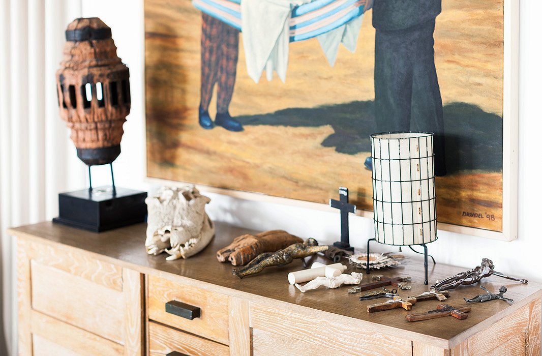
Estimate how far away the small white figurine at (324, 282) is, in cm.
154.0
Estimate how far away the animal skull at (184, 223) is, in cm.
189.0
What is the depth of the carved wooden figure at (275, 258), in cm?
169.1
